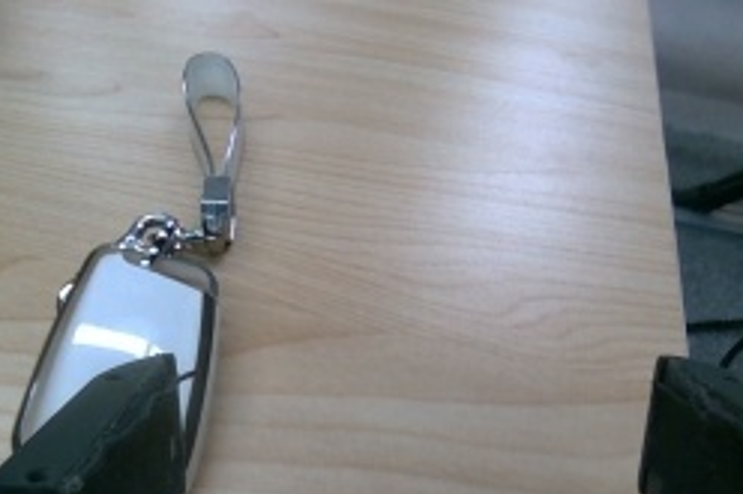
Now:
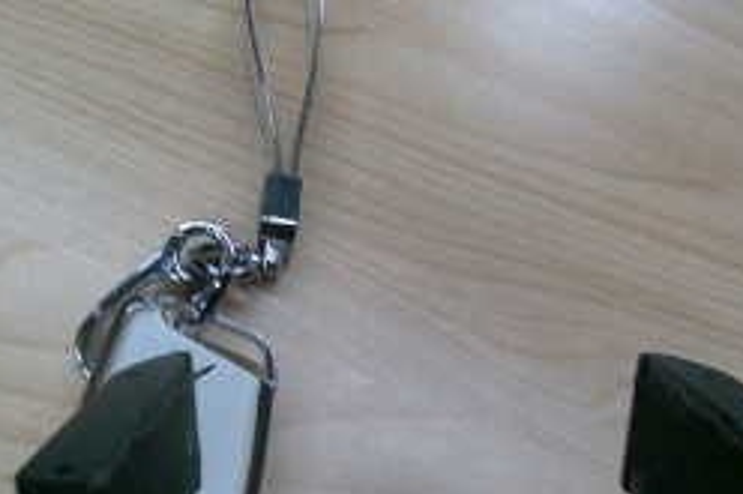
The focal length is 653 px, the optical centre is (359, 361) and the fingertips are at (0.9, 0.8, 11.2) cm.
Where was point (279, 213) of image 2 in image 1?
[215, 197]
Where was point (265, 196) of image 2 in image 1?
[204, 190]
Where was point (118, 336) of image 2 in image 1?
[85, 275]
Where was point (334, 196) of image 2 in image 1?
[263, 207]
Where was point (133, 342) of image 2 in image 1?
[98, 277]
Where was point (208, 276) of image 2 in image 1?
[162, 245]
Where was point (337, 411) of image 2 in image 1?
[280, 338]
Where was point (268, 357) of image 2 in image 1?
[212, 279]
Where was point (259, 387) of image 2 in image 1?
[202, 299]
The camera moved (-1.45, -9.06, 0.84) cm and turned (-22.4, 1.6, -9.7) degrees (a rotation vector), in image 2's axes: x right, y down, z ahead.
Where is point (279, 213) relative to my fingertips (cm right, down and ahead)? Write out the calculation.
In image 1: (215, 197)
Lens distortion: small
With the camera's turn undone = (215, 197) rotated by (22.4, -1.6, 9.7) degrees = (224, -155)
Parallax in y = -155 - 213 = -368 px
Pixels from centre = -155 - 361 = -516 px
Depth = (focal length · move down - pixels from centre · move ahead) / parallax = (653 · (-9.06) - (-516) · 0.84) / (-368) = (-5916.18 - (-433.44)) / (-368) = -5482.74 / (-368) = 14.9 cm
Right of the camera = (x - centre x) · depth / focal length = (279 - 359) · 14.9 / 653 = -1.8 cm
Down from the camera = (y - centre y) · depth / focal length = (213 - 361) · 14.9 / 653 = -3.4 cm
From the fingertips = (right, down, depth) - fingertips = (-1.8, -3.4, 14.9) - (0.9, 0.8, 11.2) = (-2.7, -4.2, 3.7) cm
If I closed now, would that point be between the fingertips? no
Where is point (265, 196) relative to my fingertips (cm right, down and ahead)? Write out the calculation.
In image 1: (204, 190)
Lens distortion: small
With the camera's turn undone = (204, 190) rotated by (22.4, -1.6, 9.7) degrees = (211, -168)
Parallax in y = -168 - 196 = -364 px
Pixels from centre = -168 - 361 = -529 px
Depth = (focal length · move down - pixels from centre · move ahead) / parallax = (653 · (-9.06) - (-529) · 0.84) / (-364) = (-5916.18 - (-444.36)) / (-364) = -5471.82 / (-364) = 15.0 cm
Right of the camera = (x - centre x) · depth / focal length = (265 - 359) · 15.0 / 653 = -2.2 cm
Down from the camera = (y - centre y) · depth / focal length = (196 - 361) · 15.0 / 653 = -3.8 cm
From the fingertips = (right, down, depth) - fingertips = (-2.2, -3.8, 15.0) - (0.9, 0.8, 11.2) = (-3.1, -4.6, 3.8) cm
If I closed now, would that point be between the fingertips? no
